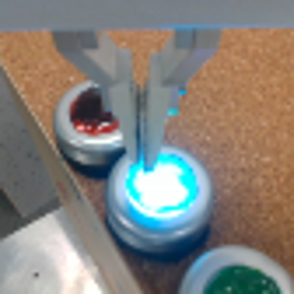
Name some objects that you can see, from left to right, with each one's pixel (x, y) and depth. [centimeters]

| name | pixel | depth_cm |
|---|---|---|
| red button light | [85, 113] | 25.5 |
| glowing blue button light | [173, 187] | 22.0 |
| green button light | [232, 278] | 19.4 |

